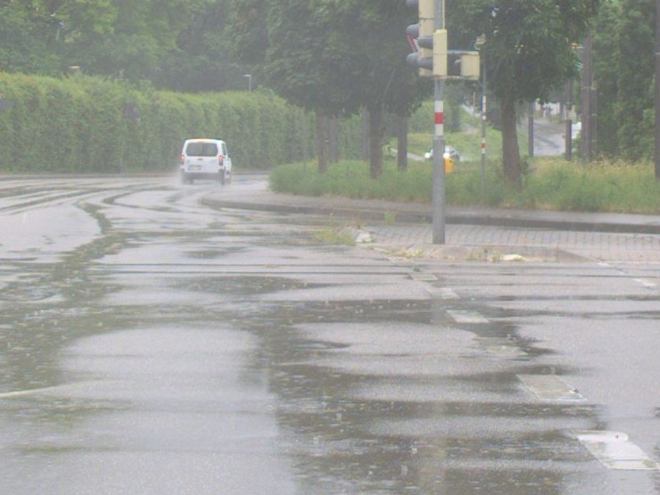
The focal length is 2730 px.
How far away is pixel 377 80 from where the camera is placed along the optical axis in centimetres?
6383

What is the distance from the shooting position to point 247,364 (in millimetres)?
17072

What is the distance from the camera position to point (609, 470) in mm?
12180

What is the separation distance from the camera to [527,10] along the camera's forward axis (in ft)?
181

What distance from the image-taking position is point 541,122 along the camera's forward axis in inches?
2174

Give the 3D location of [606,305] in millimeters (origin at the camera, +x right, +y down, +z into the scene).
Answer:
(2296, 477, 22888)

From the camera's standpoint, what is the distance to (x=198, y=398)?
49.2 feet

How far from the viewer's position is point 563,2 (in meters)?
51.9

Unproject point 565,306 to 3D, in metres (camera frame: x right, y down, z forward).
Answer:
(1.97, 0.49, 23.00)

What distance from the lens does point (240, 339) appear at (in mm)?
19315

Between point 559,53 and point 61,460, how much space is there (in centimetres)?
4258

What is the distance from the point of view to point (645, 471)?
40.2 ft

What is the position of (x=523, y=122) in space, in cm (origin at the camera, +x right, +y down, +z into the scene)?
(391, -250, 5520)
